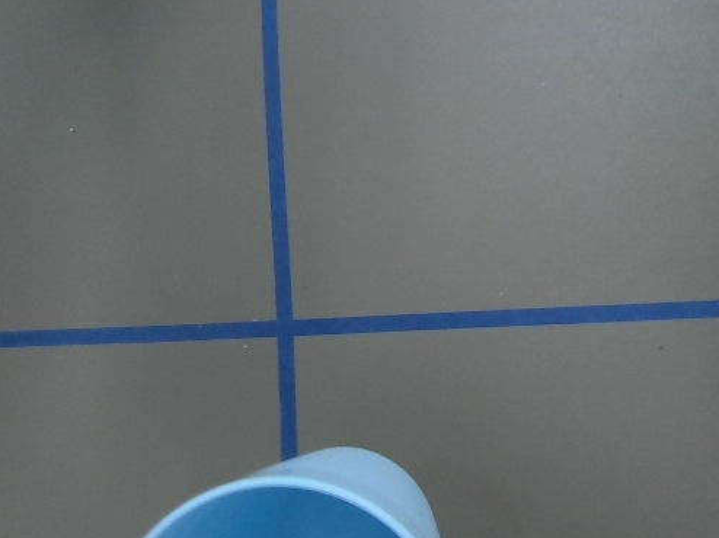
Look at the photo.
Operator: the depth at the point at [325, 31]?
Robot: 41.3 centimeters
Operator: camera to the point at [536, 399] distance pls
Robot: 38.2 centimeters
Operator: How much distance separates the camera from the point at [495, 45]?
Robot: 39.9 centimeters
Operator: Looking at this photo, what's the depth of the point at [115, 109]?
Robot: 42.8 centimeters
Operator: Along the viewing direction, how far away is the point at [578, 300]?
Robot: 38.3 centimeters
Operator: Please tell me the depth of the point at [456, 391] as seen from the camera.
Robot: 38.9 centimeters
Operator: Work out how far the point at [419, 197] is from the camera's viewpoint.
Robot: 39.9 centimeters
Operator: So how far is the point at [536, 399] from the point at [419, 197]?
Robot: 13.6 centimeters
